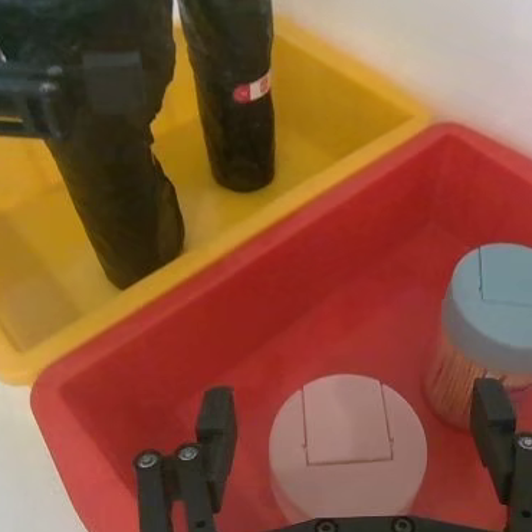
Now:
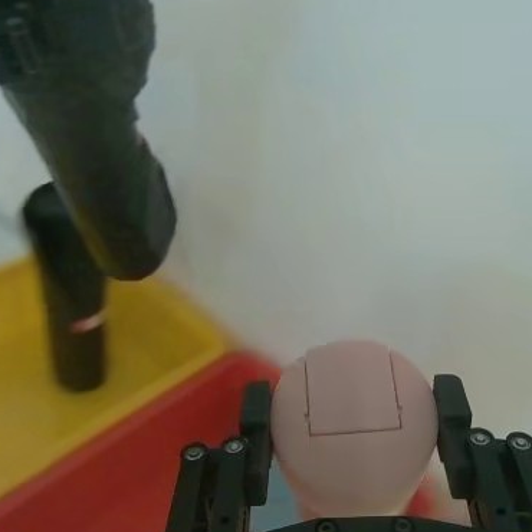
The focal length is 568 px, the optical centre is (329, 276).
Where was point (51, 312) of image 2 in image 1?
[206, 81]
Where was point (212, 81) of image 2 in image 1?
out of view
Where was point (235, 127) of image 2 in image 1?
out of view
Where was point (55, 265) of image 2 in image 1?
out of view
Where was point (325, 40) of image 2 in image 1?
out of view
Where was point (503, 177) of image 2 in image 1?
out of view
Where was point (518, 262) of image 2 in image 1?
out of view
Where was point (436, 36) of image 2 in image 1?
out of view
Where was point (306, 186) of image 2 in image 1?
out of view
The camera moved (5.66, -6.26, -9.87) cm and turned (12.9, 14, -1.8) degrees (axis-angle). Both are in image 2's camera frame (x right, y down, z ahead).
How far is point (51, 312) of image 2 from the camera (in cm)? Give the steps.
Same point in image 1: (206, 81)
Lens distortion: small
Corrected for the turn = (206, 81) rotated by (-12.9, -14, 1.8) degrees = (65, 200)
Parallax in y = 200 − 312 = -112 px
Pixels from centre = 200 − 276 = -76 px
Depth = (focal length × move down − pixels from centre × move ahead) ÷ parallax = (568 × (-6.26) − (-76) × (-9.87)) ÷ (-112) = (-3555.68 − 750.12) ÷ (-112) = -4305.8 ÷ (-112) = 38.4 cm
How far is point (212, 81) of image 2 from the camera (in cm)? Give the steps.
Same point in image 1: out of view, so can't triangulate
Estimated depth ≈ 35.0 cm
